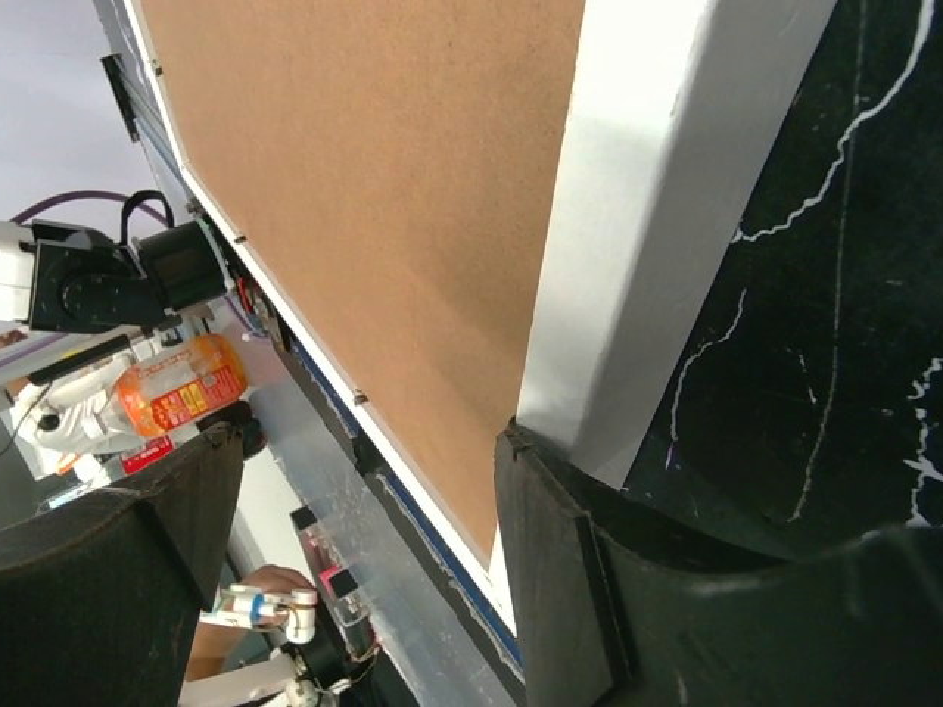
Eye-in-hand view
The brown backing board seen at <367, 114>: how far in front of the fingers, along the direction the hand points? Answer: ~6.7 centimetres
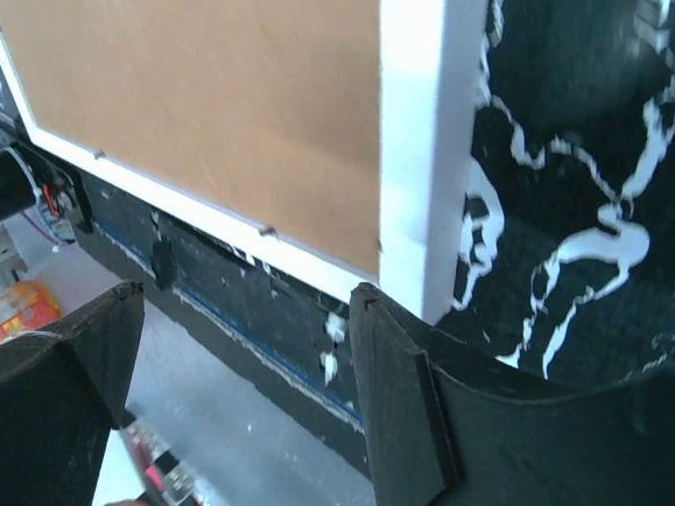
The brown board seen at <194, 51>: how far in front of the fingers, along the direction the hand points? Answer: ~10.8 centimetres
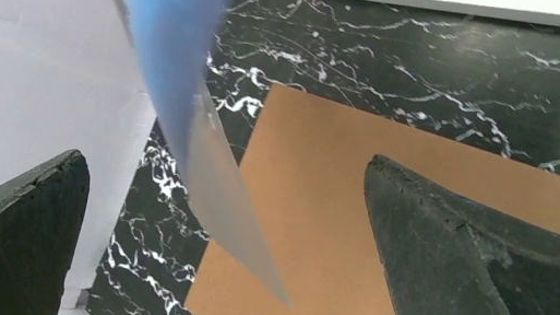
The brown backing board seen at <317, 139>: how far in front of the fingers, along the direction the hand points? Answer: ~22.2 centimetres
